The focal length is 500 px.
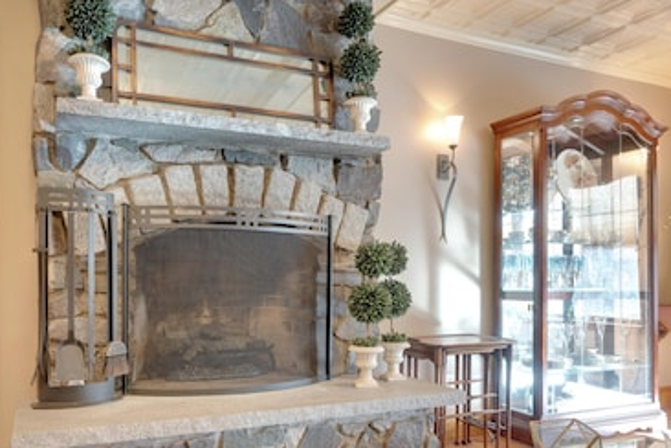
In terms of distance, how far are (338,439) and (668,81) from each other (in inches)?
162

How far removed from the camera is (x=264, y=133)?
2263 millimetres

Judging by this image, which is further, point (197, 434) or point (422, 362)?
point (422, 362)

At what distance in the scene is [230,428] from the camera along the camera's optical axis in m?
1.81

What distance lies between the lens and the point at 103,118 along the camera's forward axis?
6.31ft

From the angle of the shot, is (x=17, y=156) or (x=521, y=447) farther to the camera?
(x=521, y=447)

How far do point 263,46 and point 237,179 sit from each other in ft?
2.28

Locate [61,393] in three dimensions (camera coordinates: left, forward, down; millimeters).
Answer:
(1045, 1704, 643)

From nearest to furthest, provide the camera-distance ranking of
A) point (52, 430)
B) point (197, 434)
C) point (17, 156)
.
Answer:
point (52, 430), point (197, 434), point (17, 156)

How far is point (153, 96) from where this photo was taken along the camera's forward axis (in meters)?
2.25

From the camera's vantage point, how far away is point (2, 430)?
1.93 m

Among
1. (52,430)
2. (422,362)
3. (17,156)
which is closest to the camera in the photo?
(52,430)

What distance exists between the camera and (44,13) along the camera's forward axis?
6.81 feet

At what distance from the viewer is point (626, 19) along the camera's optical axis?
3.57m

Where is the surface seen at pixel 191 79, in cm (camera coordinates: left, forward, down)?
(70, 236, -68)

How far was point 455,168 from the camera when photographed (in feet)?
11.2

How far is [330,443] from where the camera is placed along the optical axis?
2072 millimetres

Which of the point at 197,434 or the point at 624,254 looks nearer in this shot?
the point at 197,434

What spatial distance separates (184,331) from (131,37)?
136 centimetres

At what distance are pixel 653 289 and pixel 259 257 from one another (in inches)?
110

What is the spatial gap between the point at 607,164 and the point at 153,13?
117 inches

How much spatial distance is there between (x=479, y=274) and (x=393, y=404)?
5.00ft

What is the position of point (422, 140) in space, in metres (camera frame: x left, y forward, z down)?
(-0.50, 3.33, -0.50)
